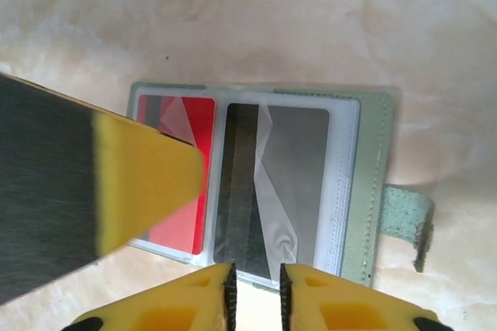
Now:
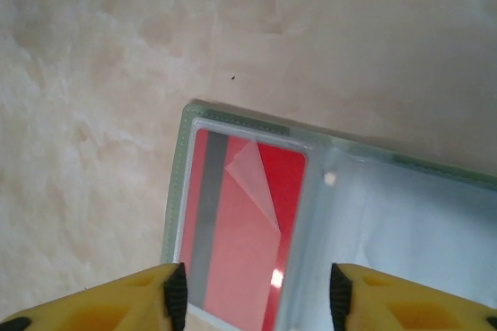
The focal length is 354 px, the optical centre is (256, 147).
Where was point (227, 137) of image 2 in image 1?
[160, 97]
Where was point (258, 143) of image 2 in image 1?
[182, 97]
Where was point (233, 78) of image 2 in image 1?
[167, 57]
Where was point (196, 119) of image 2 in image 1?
[138, 89]
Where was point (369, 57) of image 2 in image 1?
[254, 27]
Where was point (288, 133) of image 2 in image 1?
[203, 87]
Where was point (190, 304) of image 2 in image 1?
[138, 240]
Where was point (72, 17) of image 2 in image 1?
[45, 31]
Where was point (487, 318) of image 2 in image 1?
on the gripper
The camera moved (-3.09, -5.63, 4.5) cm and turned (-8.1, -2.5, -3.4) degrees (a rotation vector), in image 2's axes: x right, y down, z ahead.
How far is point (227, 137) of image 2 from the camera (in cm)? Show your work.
In image 1: (160, 97)
Lens distortion: small
With the camera's turn undone = (160, 97) rotated by (8.1, 2.5, 3.4) degrees = (178, 40)
Shift in y = 40 - 137 = -97 px
Pixels from centre = 40 - 147 = -107 px
Depth = (focal length × move down - pixels from centre × move ahead) / shift = (354 × (-5.63) - (-107) × 4.5) / (-97) = (-1993.02 - (-481.5)) / (-97) = -1511.52 / (-97) = 15.6 cm
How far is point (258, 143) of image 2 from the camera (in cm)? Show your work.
In image 1: (182, 97)
Lens distortion: small
With the camera's turn undone = (182, 97) rotated by (8.1, 2.5, 3.4) degrees = (201, 41)
Shift in y = 41 - 143 = -102 px
Pixels from centre = 41 - 147 = -106 px
Depth = (focal length × move down - pixels from centre × move ahead) / shift = (354 × (-5.63) - (-106) × 4.5) / (-102) = (-1993.02 - (-477)) / (-102) = -1516.02 / (-102) = 14.9 cm
